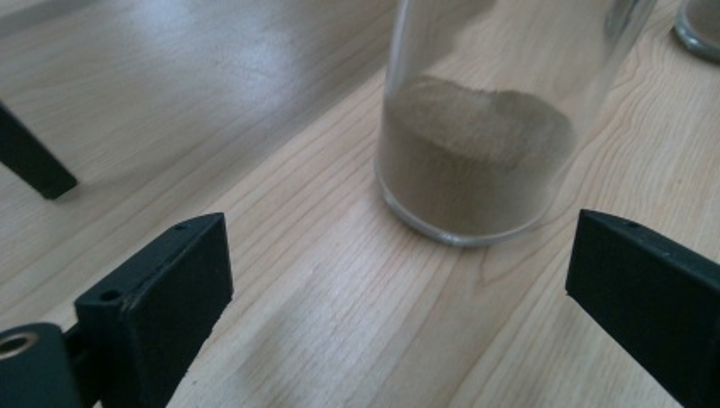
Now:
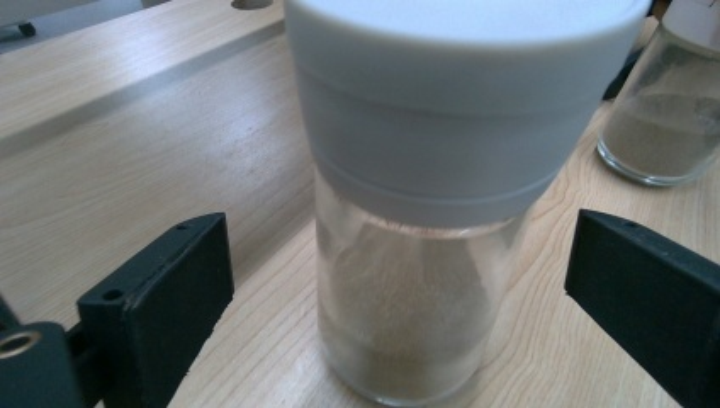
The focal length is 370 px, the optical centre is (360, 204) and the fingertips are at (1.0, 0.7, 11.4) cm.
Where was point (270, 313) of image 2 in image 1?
[319, 168]
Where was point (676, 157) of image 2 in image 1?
out of view
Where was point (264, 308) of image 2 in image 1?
[312, 163]
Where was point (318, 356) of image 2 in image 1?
[373, 205]
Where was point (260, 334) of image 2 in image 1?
[310, 185]
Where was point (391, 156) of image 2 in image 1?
out of view
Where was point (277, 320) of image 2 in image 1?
[327, 174]
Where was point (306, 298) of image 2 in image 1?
[356, 156]
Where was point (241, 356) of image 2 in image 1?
[291, 204]
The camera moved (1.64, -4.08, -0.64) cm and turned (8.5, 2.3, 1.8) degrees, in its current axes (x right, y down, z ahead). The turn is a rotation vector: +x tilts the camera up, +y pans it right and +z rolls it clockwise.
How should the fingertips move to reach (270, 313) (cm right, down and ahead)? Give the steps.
Same point in image 1: (319, 168)
Lens distortion: small
Corrected for the turn = (319, 168) rotated by (-8.5, -2.3, -1.8) degrees = (304, 225)
Disparity in y = 225 - 313 = -88 px
Pixels from centre = 225 - 204 = 21 px
Depth = (focal length * move down - pixels from centre * move ahead) / disparity = (370 * (-4.08) - 21 * (-0.64)) / (-88) = (-1509.6 - (-13.44)) / (-88) = -1496.16 / (-88) = 17.0 cm
Right of the camera = (x - centre x) * depth / focal length = (270 - 360) * 17.0 / 370 = -4.1 cm
Down from the camera = (y - centre y) * depth / focal length = (313 - 204) * 17.0 / 370 = 5.0 cm
From the fingertips = (right, down, depth) - fingertips = (-4.1, 5.0, 17.0) - (1.0, 0.7, 11.4) = (-5.1, 4.3, 5.6) cm
Between the fingers? no
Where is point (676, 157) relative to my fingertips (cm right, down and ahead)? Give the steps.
Same point in image 1: out of view, so can't triangulate
Depth by eye: about 21.9 cm
Right of the camera: about 19.0 cm
Down from the camera: about -2.8 cm
From the fingertips = (right, down, depth) - fingertips = (19.0, -2.8, 21.9) - (1.0, 0.7, 11.4) = (18.0, -3.5, 10.5) cm
Between the fingers? no
